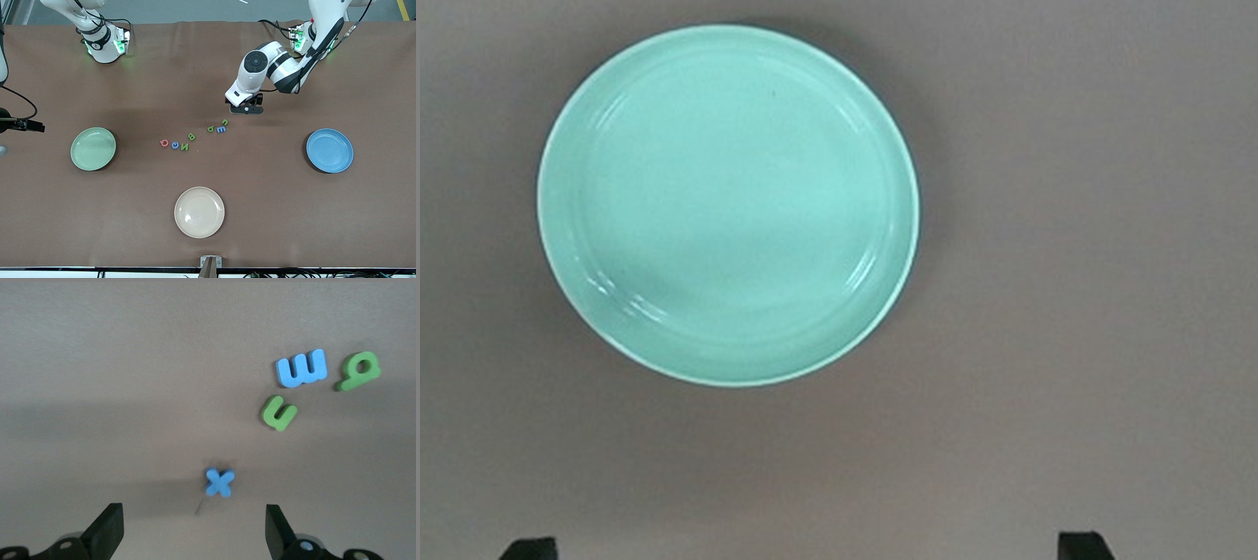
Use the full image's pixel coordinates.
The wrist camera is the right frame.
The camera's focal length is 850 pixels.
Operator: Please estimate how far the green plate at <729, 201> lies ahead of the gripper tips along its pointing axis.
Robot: About 304 mm, forward only.
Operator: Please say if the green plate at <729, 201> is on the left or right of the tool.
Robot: Left, as far as I can tell.
